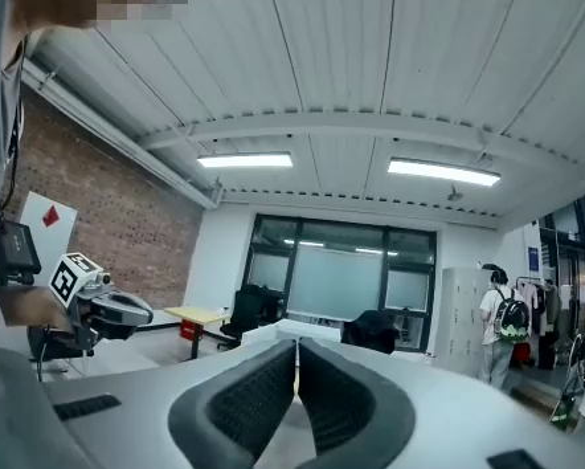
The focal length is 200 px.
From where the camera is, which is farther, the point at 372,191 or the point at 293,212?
the point at 293,212

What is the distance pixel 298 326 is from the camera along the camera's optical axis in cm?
133.2

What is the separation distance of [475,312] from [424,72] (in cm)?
313.8

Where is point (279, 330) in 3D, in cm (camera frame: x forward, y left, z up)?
(127.2, 8.8, -64.7)

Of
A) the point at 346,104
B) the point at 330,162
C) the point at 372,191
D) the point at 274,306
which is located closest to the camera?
the point at 346,104

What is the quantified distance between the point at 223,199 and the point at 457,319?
4.734 metres

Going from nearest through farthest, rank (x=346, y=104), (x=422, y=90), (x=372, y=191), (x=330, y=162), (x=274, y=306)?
1. (x=422, y=90)
2. (x=346, y=104)
3. (x=330, y=162)
4. (x=372, y=191)
5. (x=274, y=306)

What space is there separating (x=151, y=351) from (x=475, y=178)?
4464mm

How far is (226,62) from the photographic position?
1.389m

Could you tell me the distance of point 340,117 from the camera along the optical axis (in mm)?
1723

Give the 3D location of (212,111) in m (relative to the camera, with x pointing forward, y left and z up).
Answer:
(2.002, 0.904, 1.381)

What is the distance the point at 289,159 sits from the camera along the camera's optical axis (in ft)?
6.816

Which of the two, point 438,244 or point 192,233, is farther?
point 192,233

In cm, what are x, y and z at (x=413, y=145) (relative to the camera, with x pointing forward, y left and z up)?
(191.3, -132.5, 99.8)

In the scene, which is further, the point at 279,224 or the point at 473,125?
the point at 279,224

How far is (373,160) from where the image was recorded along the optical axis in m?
2.368

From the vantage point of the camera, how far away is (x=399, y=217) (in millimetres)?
3263

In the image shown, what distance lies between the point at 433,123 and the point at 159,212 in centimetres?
399.9

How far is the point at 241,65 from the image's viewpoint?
141.0 centimetres

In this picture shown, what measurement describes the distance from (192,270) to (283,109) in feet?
11.675

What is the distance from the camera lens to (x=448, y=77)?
1.077 meters

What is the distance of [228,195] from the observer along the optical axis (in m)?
4.127

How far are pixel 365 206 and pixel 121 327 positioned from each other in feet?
11.788
